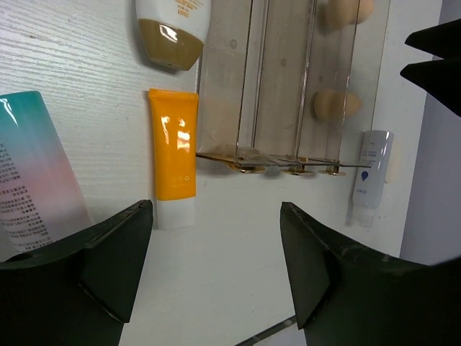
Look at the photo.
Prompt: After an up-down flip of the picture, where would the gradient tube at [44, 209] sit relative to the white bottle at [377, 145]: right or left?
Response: left

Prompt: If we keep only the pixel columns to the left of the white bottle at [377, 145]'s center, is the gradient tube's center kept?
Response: yes

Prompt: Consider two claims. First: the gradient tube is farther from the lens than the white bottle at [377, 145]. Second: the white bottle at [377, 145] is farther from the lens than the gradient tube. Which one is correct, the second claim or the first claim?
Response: the second claim

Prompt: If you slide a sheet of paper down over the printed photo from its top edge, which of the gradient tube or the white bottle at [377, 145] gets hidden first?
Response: the white bottle

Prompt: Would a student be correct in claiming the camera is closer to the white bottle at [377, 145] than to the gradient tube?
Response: no

